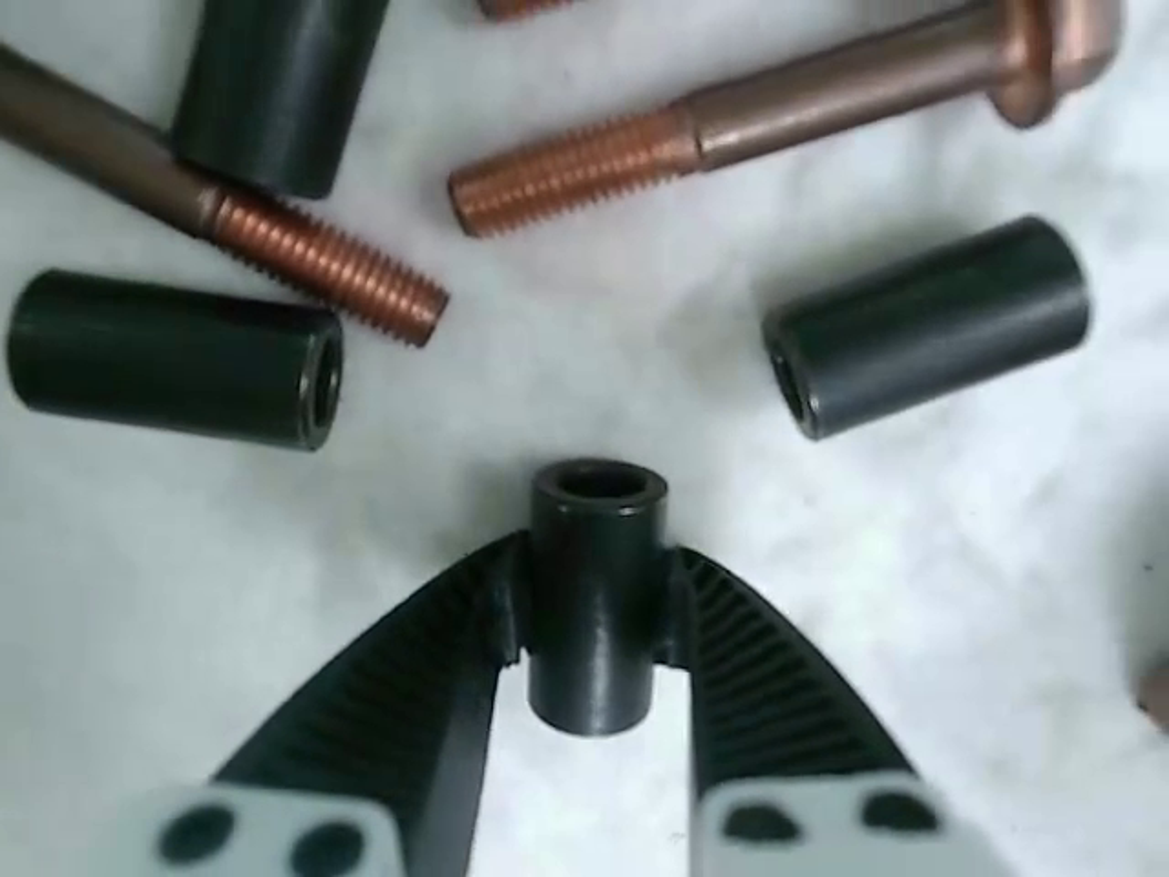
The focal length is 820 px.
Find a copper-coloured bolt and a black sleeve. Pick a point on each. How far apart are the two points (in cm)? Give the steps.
Copper-coloured bolt: pixel (786, 110), depth ~ 11.1 cm
Black sleeve: pixel (594, 631), depth ~ 12.3 cm
Difference across the image ~ 7.7 cm
Depth difference = 12.3 - 11.1 = 1.2 cm
Distance = sqrt(difference across the image**2 + depth difference**2) = sqrt(7.7**2 + 1.2**2) = 7.8 cm
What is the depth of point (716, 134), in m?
0.112
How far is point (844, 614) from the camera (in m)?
0.148
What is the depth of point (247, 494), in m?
0.138
